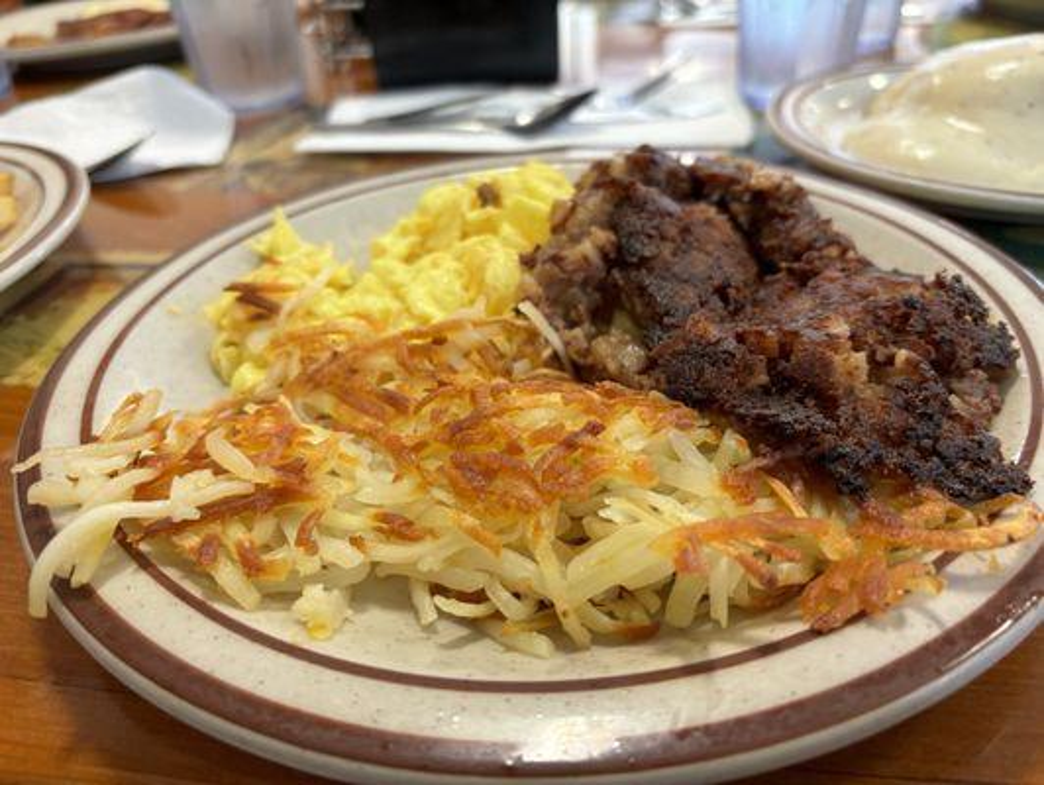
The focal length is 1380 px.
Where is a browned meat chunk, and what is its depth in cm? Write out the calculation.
Position in the image: (776, 322)
Endpoints: (556, 216), (1027, 479)
Apparent size = √((1027 − 556)² + (479 − 216)²) = 539 px
Real size ≈ 12.8 cm
Distance from the camera = focal length × real size / apparent size = 1380 × 12.8 / 539 = 32.8 cm
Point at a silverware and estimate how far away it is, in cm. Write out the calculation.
Position in the image: (473, 124)
Endpoints: (316, 128), (597, 91)
Apparent size = √((597 − 316)² + (128 − 91)²) = 283 px
Real size ≈ 11.2 cm
Distance from the camera = focal length × real size / apparent size = 1380 × 11.2 / 283 = 54.6 cm
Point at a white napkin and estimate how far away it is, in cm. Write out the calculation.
Position in the image: (591, 126)
Endpoints: (297, 146), (748, 114)
Apparent size = √((748 − 297)² + (146 − 114)²) = 452 px
Real size ≈ 18.0 cm
Distance from the camera = focal length × real size / apparent size = 1380 × 18.0 / 452 = 55.0 cm
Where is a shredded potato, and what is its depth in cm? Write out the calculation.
Position in the image: (469, 462)
Endpoints: (14, 470), (1027, 532)
Apparent size = √((1027 − 14)² + (532 − 470)²) = 1015 px
Real size ≈ 22.1 cm
Distance from the camera = focal length × real size / apparent size = 1380 × 22.1 / 1015 = 30.0 cm
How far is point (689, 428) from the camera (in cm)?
30.7
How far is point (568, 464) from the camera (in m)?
0.30
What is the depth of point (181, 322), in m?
0.38
